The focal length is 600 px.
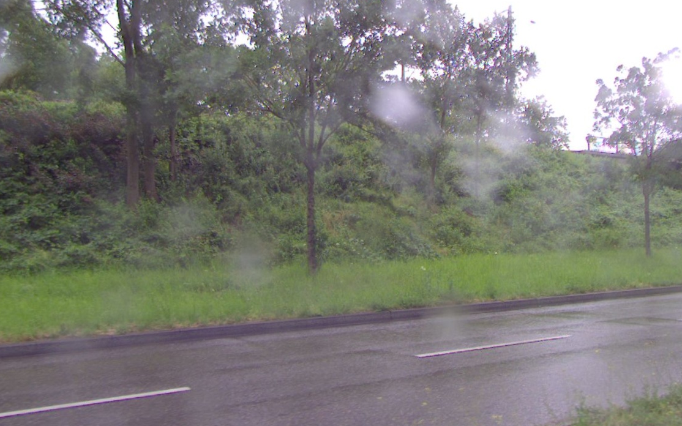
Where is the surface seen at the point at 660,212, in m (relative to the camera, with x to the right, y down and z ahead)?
(17.31, -0.01, 33.29)

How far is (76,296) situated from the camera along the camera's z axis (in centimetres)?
1013

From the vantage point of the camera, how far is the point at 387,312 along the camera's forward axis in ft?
36.9

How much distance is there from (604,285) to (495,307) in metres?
4.21

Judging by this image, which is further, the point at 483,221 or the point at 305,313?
the point at 483,221

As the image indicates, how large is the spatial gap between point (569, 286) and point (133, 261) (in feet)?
35.5

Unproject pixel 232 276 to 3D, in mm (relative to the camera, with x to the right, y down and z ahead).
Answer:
(-2501, 1414, 13758)

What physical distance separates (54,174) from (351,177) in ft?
35.7

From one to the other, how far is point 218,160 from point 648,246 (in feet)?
54.4

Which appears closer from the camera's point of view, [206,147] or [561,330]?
[561,330]

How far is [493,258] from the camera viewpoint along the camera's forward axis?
17831 mm

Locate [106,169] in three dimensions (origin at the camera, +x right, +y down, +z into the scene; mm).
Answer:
(-8008, -1408, 20248)

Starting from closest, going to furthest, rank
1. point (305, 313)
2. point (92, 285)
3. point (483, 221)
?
point (305, 313), point (92, 285), point (483, 221)

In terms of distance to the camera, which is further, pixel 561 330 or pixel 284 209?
pixel 284 209

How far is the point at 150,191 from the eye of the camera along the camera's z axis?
62.5 ft

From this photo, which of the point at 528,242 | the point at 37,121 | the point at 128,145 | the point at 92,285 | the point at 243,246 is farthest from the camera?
the point at 528,242

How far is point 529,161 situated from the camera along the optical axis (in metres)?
32.9

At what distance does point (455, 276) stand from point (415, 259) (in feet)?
12.8

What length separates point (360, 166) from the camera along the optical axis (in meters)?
25.4

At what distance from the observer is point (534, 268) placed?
1575 cm

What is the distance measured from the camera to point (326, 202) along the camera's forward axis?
2215 centimetres

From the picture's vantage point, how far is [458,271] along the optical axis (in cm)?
1591

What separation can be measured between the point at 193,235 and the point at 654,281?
12.5 metres
